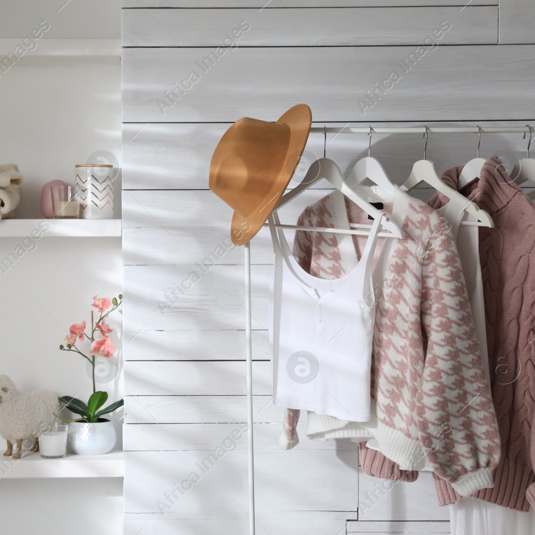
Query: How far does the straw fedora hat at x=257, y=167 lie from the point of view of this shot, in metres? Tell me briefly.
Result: The straw fedora hat at x=257, y=167 sits about 1.59 m away.
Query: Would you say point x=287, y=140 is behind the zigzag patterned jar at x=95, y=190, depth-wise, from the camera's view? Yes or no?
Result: No
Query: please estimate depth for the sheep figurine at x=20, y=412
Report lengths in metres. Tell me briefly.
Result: Estimated at 2.00 m.
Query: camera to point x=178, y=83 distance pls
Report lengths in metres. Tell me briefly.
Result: Approximately 1.93 m.
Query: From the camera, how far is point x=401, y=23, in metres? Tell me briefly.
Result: It's about 1.93 m away.
